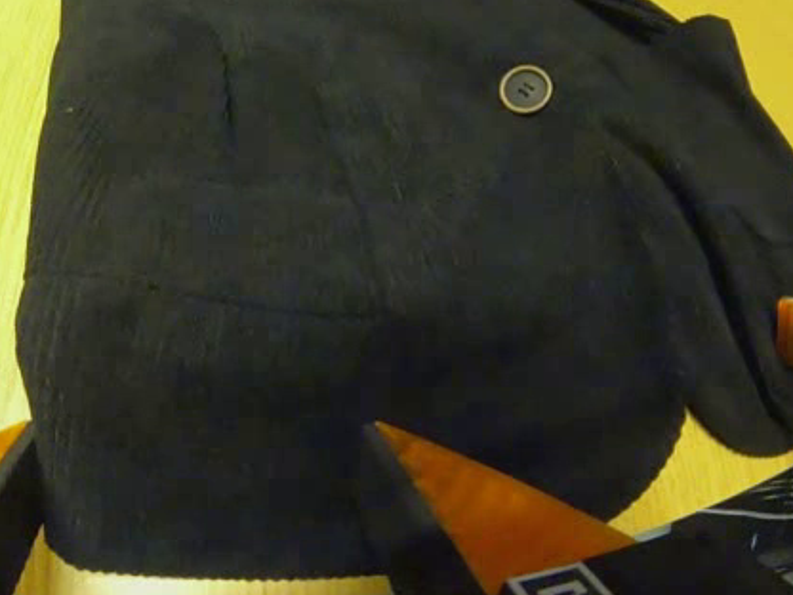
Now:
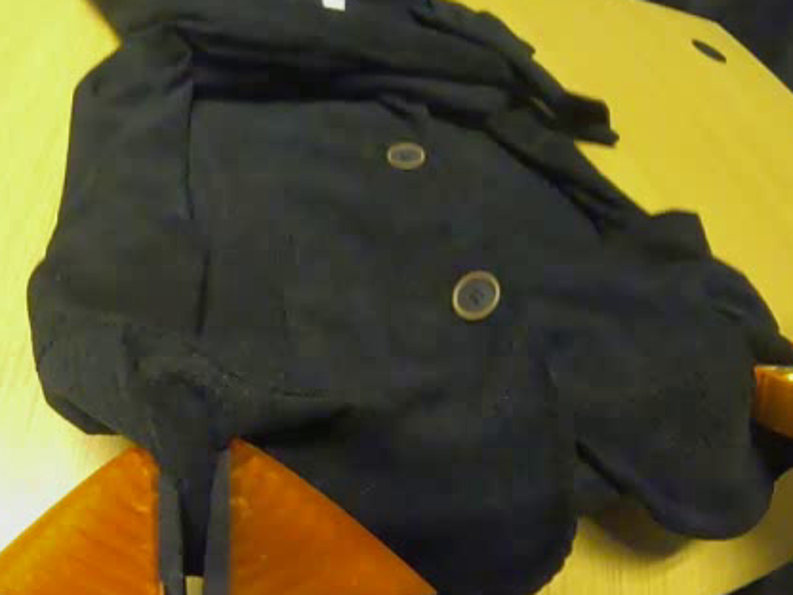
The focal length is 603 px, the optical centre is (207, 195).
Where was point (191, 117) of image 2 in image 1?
out of view
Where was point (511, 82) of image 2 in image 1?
out of view
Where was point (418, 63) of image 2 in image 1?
out of view
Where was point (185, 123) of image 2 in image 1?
out of view
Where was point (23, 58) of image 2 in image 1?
out of view
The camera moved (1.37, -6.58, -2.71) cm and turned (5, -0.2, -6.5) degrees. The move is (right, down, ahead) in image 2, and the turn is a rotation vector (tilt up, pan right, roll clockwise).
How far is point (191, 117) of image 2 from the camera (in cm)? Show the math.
Match in image 1: out of view, so can't triangulate
Depth by eye ≈ 33.1 cm
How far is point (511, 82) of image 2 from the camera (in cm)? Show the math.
Match in image 1: out of view, so can't triangulate
Depth by eye ≈ 32.6 cm
